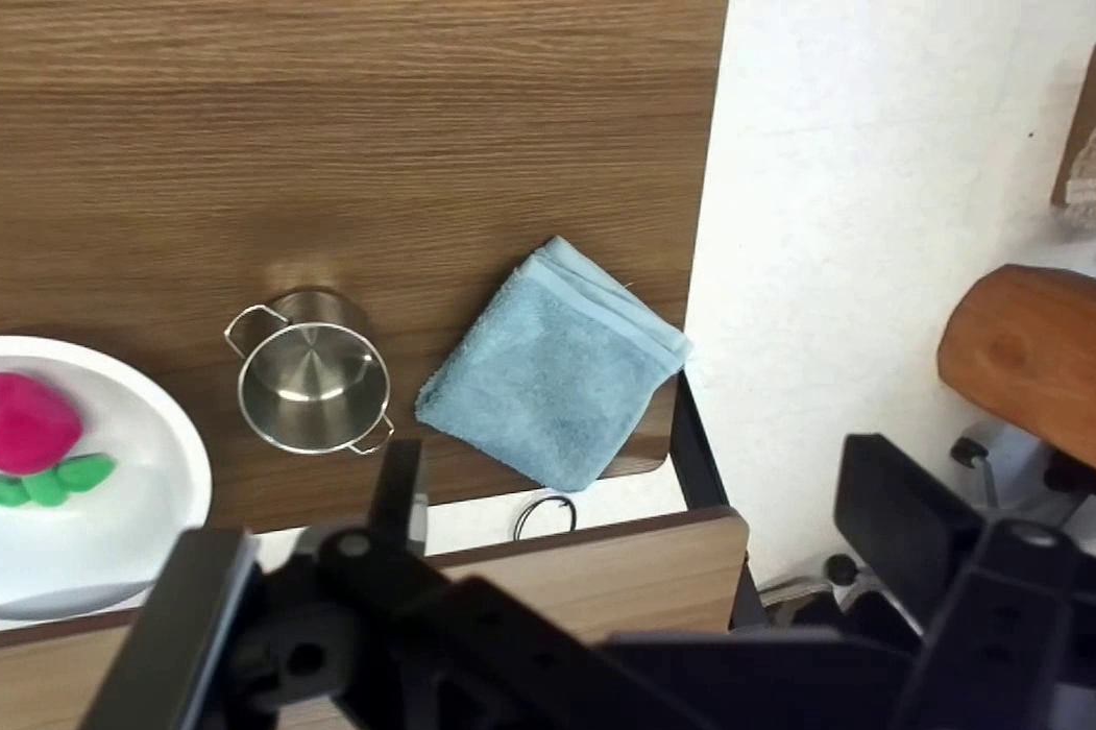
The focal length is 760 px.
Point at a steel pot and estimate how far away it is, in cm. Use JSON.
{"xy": [313, 386], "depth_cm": 56.5}
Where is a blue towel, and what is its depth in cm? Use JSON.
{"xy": [556, 365], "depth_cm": 61.8}
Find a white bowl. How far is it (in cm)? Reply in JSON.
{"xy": [139, 417], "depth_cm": 52.8}
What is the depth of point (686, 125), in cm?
56.6
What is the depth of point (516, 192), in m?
0.559
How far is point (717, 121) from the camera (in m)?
1.354
